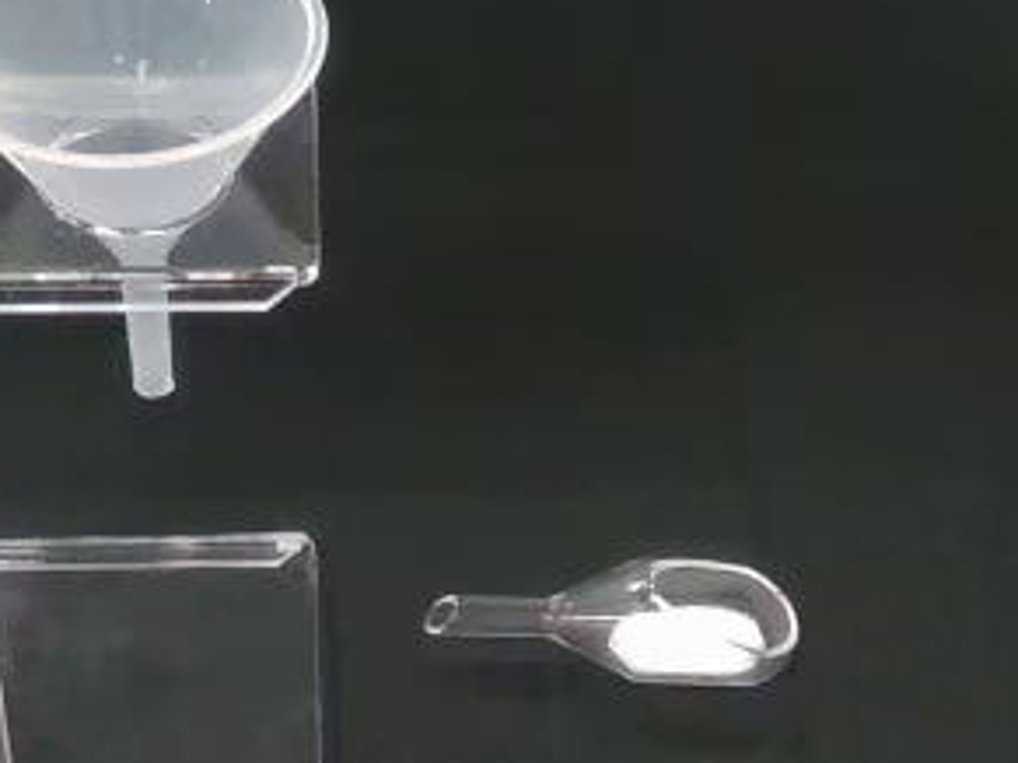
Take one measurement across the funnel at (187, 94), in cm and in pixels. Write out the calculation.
Actual size ≈ 7.4 cm
Edge pixels: (41, 196), (320, 2)
Apparent size = √((320 - 41)² + (196 - 2)²) = 340 px
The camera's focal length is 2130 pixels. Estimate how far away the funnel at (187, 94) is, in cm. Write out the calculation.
Depth = focal length × actual size / apparent size = 2130 × 7.4 / 340 = 46.4 cm
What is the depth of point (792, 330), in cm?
73.1
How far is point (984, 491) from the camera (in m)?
0.674
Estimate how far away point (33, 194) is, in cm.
48.6
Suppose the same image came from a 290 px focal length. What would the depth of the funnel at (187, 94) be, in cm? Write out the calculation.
Depth = focal length × actual size / apparent size = 290 × 7.4 / 340 = 6.3 cm
